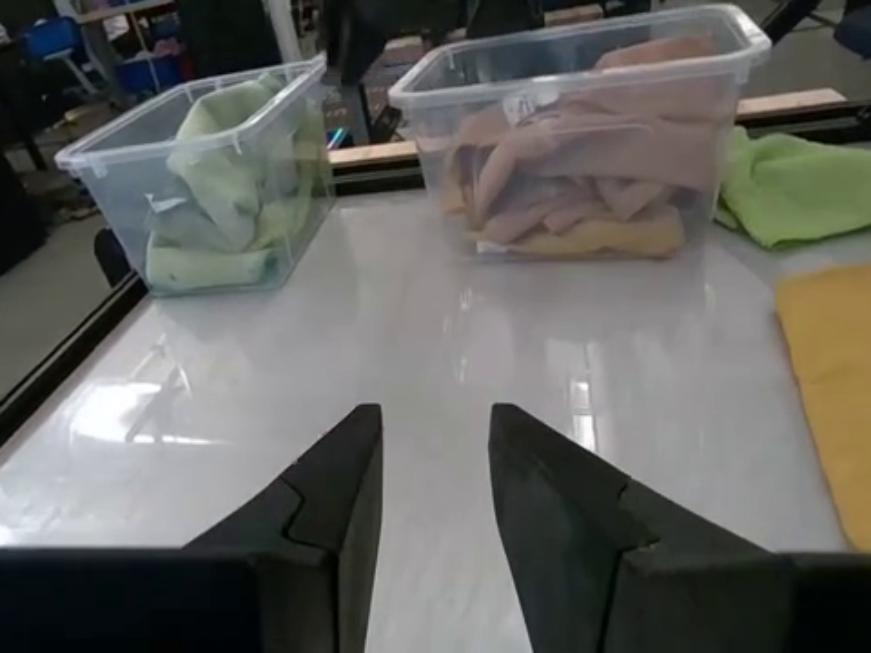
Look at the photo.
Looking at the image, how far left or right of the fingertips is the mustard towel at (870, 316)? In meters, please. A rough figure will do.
right by 0.26
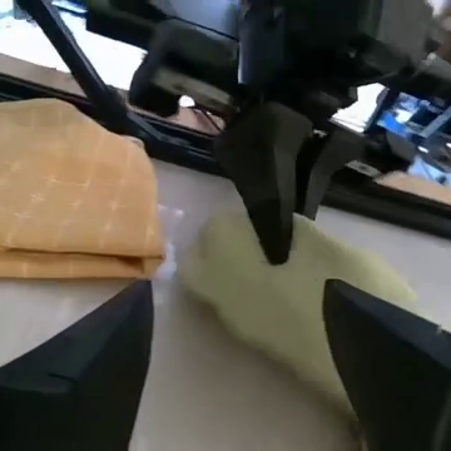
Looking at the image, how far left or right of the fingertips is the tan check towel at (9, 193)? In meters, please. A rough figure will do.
left by 0.16
